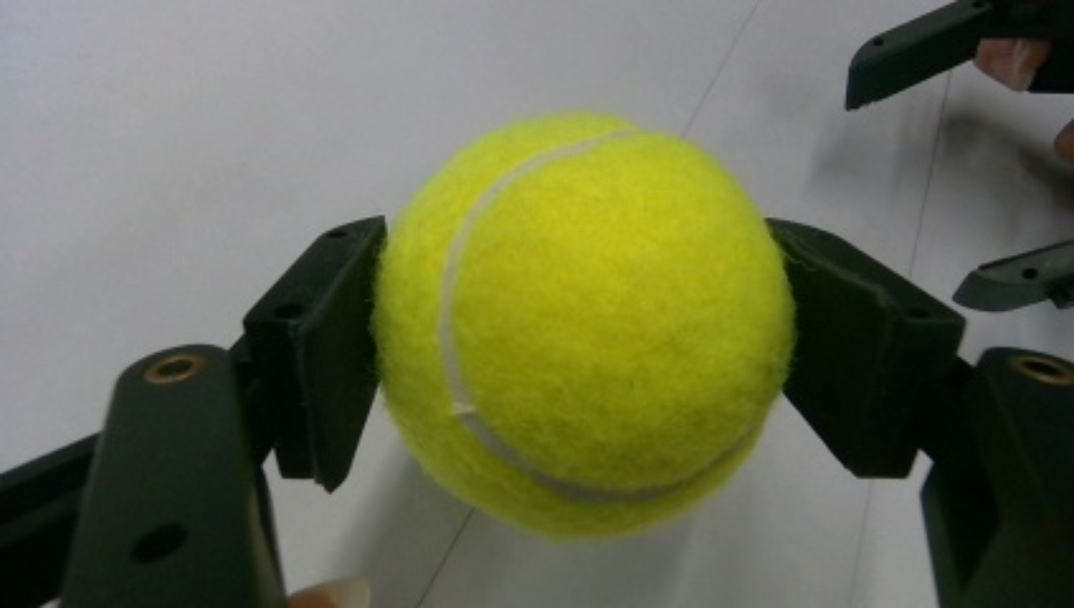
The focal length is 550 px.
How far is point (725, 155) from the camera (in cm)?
20.3
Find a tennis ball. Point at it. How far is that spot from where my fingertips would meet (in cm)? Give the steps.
Where the fingertips would meet: pixel (561, 280), depth: about 10.8 cm
Tennis ball: pixel (583, 310), depth: about 5.7 cm
Forward = object depth - fingertip depth = 5.7 - 10.8 = -5.1 cm
Right of the fingertips: about 0.0 cm
Down from the fingertips: about 0.5 cm
Total distance = sqrt(forward^2 + right^2 + down^2) = sqrt((-5.1)^2 + 0.0^2 + 0.5^2) = 5.1 cm
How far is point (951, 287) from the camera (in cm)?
19.2
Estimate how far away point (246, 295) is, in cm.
14.4
